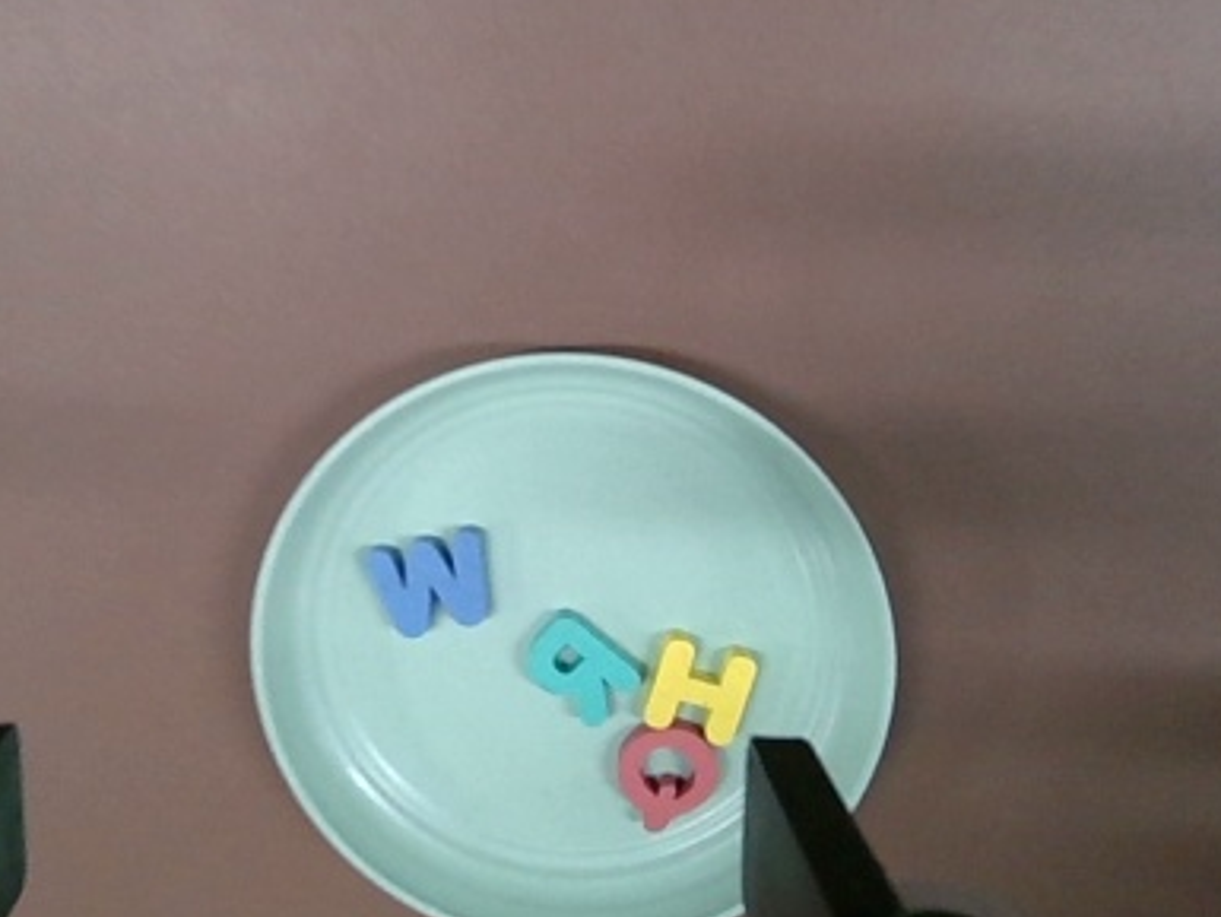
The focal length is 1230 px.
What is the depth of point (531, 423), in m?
0.39
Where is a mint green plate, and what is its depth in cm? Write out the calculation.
Pixel: (648, 509)
Opposite edges: (346, 858), (788, 439)
Size in pixels = √((788 - 346)² + (858 - 439)²) = 609 px
Physical size ≈ 19.8 cm
Depth = focal length · physical size / size in pixels = 1230 · 19.8 / 609 = 40.0 cm
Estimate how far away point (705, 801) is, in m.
0.41
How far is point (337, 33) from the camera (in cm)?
38.0
